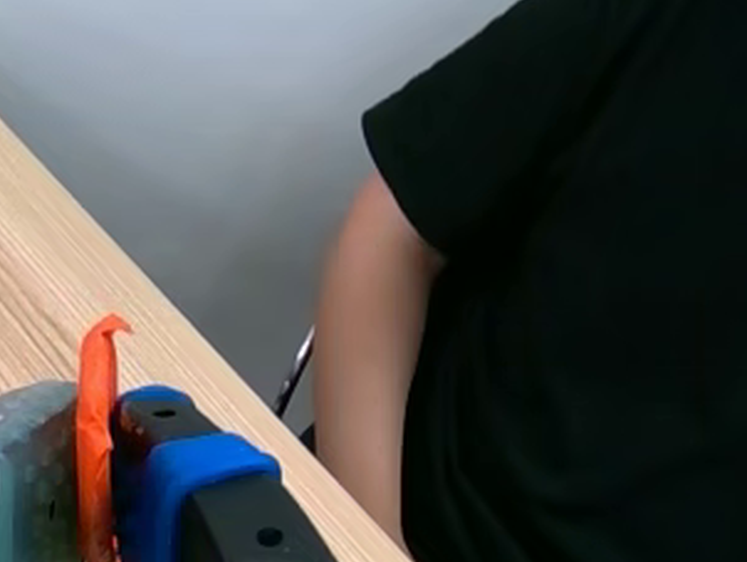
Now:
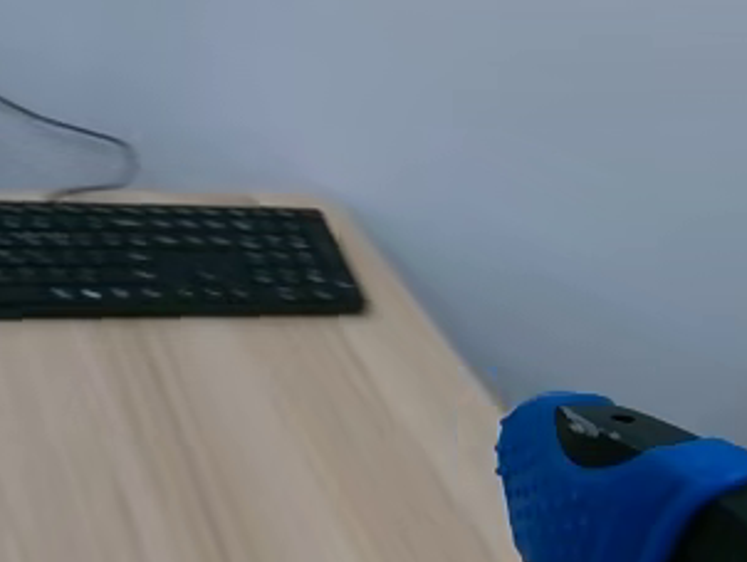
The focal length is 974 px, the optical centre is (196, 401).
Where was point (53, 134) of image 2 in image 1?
out of view
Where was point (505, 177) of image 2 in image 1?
out of view
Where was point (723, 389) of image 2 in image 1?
[220, 99]
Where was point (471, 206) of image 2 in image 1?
out of view
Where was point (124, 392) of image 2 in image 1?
out of view
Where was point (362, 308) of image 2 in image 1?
out of view
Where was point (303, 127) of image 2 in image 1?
out of view
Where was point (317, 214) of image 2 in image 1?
out of view
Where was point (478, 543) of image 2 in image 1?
out of view
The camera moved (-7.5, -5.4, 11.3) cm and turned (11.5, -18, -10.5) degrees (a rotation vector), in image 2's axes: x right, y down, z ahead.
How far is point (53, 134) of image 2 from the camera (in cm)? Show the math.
Match in image 1: out of view, so can't triangulate
Depth by eye ≈ 85.1 cm
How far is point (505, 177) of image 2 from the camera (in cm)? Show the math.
Match in image 1: out of view, so can't triangulate
Depth by eye ≈ 70.8 cm
